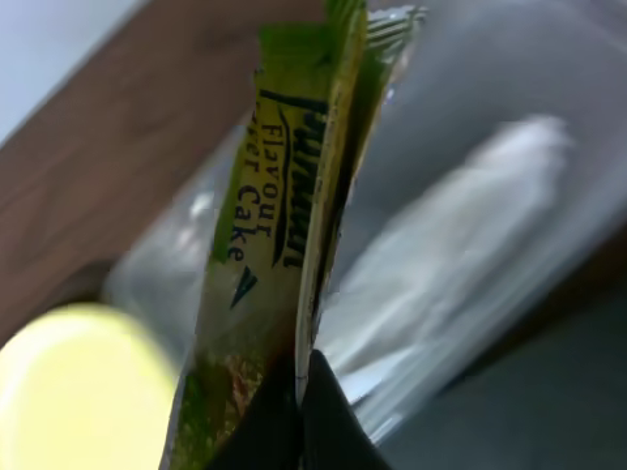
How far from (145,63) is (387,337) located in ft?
0.93

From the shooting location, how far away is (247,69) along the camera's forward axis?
314 millimetres

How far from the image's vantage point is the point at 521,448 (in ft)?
0.76

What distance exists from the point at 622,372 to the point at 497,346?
0.06 meters

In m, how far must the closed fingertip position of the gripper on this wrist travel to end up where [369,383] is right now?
0.15

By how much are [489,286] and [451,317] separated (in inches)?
1.09

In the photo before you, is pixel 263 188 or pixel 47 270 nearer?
pixel 263 188

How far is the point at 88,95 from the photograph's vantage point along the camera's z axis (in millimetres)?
346

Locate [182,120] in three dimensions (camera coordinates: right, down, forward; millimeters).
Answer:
(-101, -88, 320)

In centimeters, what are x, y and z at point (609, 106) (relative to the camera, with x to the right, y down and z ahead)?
(16.8, -7.3, 24.6)

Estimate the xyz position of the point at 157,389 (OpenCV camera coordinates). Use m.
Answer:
(-0.105, 0.104, 0.280)

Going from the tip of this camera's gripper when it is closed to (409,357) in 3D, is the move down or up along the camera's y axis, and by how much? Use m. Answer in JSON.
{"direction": "down", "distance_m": 0.035}

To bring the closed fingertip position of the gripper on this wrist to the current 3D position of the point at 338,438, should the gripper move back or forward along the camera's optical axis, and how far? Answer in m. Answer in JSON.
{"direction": "back", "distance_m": 0.035}

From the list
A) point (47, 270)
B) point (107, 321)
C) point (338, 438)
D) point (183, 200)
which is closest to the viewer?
point (338, 438)

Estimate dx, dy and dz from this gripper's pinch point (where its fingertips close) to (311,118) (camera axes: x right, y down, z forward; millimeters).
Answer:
(4, -61, 1)

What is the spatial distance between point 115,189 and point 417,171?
0.745 feet

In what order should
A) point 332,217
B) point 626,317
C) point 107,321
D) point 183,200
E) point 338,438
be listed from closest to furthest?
point 338,438 → point 332,217 → point 626,317 → point 107,321 → point 183,200

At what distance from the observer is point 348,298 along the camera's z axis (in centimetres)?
25.2

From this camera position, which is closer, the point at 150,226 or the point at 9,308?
the point at 150,226

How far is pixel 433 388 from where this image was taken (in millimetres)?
246

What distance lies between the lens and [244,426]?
62 mm

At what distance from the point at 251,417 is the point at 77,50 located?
37.7cm

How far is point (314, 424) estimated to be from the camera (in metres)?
0.06

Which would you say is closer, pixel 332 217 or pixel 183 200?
pixel 332 217

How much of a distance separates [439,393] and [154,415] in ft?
0.61

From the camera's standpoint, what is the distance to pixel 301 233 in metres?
0.10

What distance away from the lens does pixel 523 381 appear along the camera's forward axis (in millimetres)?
237
